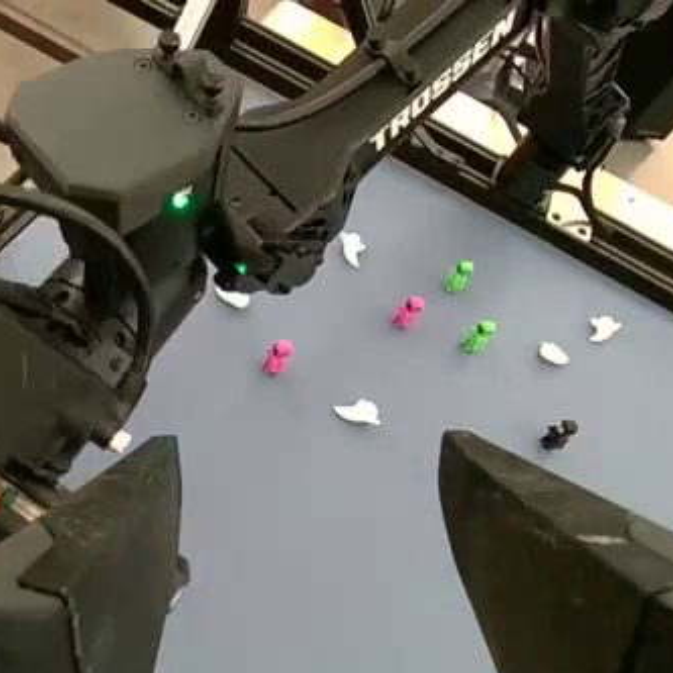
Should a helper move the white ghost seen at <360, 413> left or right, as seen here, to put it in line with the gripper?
left
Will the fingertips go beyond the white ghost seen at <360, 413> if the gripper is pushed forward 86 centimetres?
yes
